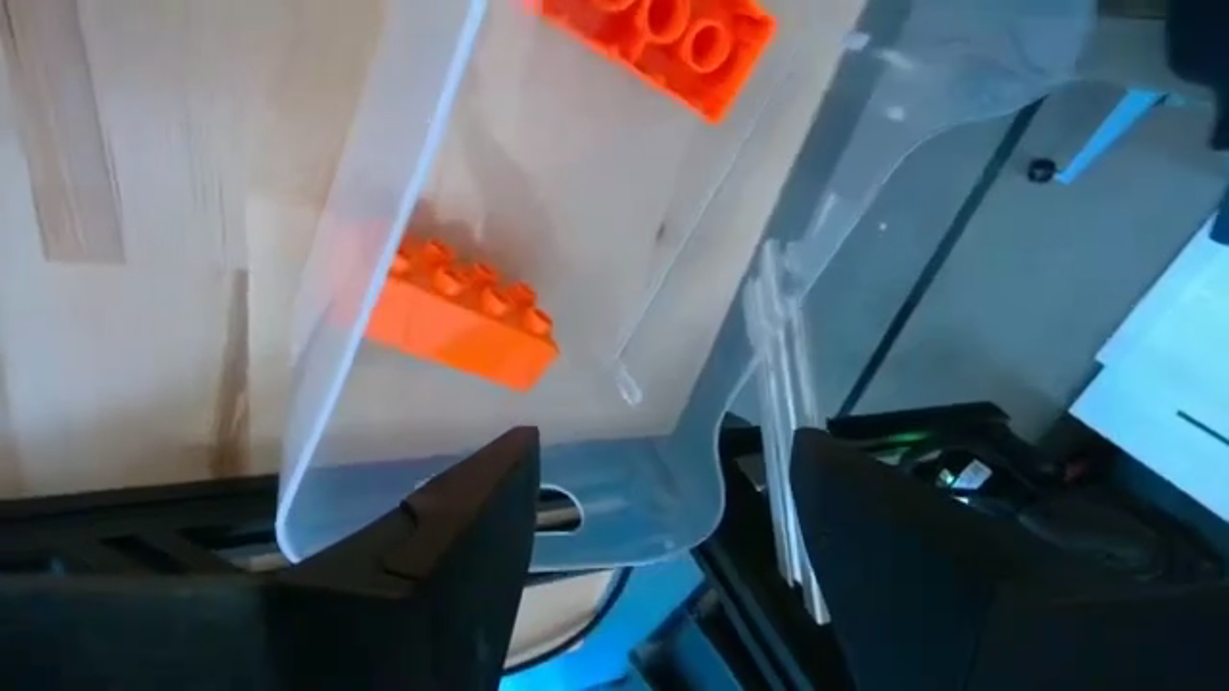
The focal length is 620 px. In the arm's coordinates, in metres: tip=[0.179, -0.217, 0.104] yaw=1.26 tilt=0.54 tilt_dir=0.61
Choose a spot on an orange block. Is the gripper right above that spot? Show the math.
Orange block: pixel (457, 319)
Where the gripper would land: (486, 200)
Gap right in the image ≈ -0.021 m
Gap up in the image ≈ -0.017 m
Image right, in the arm's axes = (cos(yaw), sin(yaw)) = (cos(1.26), sin(1.26)) = (0.306, 0.952)
Image up, in the arm's axes = (-sin(yaw), cos(yaw)) = (-0.952, 0.306)
Move = gap right · image right + gap up · image up = -0.021 · (0.306, 0.952) + (-0.017) · (-0.952, 0.306) = (0.010, -0.025) m
Target = tip + move = (0.179, -0.217) + (0.010, -0.025) = (0.189, -0.242) m
Distance to move = √(0.010² + (-0.025)²) = 0.027 m
Lined up (within 0.02 m)? 0.027 ≥ 0.02, so no
